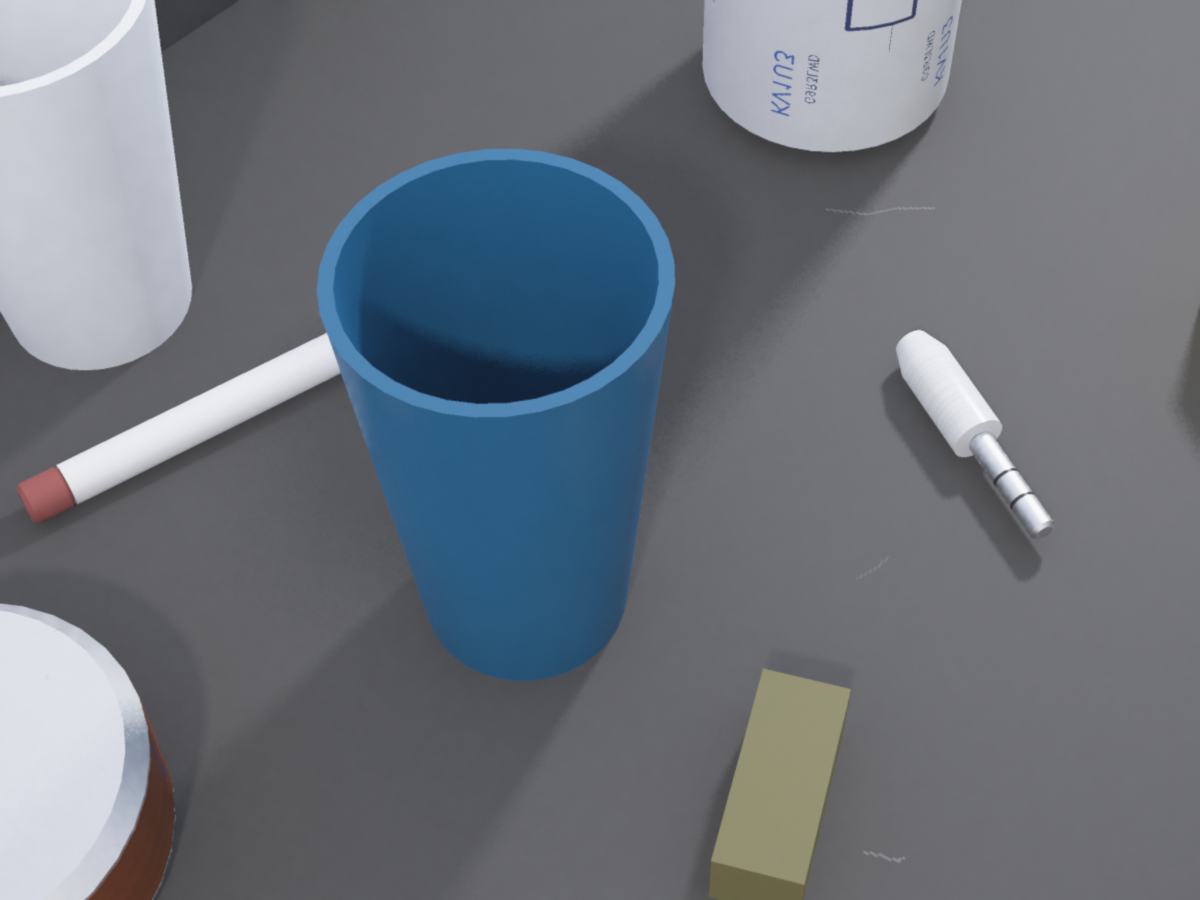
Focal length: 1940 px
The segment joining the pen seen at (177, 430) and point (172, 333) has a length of 0.040 m.
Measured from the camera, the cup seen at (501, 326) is 0.415 m away.
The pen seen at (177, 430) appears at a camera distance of 0.470 m.
